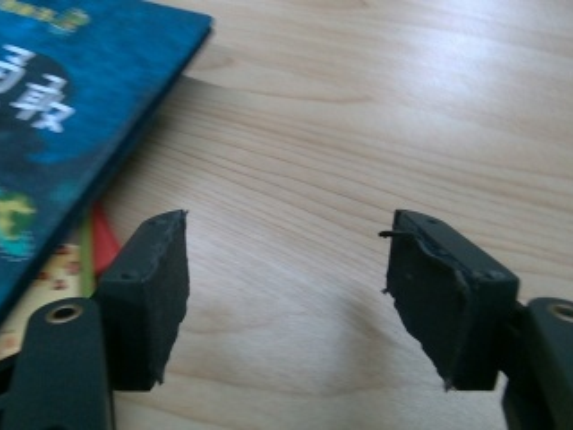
Tell me if the spot at (346, 246) is nearer to the camera than 10 cm. Return JSON. -> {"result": false}
Please tell me the depth of the spot at (367, 85) as seen from the camera. (Unit: cm) Return JSON. -> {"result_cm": 17.2}
Estimate depth: the spot at (534, 196). (Unit: cm) Return JSON. -> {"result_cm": 14.5}
For this image, is the camera closer to the spot at (22, 280) or not, when compared with the spot at (326, 258)? Return JSON. -> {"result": true}
What is the depth value of the spot at (355, 396)? (Unit: cm) Return JSON. -> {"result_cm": 11.3}
If you stretched a string from the spot at (355, 396) straight to the spot at (158, 325), how long would it be? (Unit: cm) Return JSON. -> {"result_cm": 6.7}
At what distance from the camera does the spot at (158, 325) appear? (Unit: cm) Return JSON. -> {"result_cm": 7.2}
need distance the spot at (534, 196) to the spot at (367, 85)
(Unit: cm) Return JSON. -> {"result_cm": 7.7}
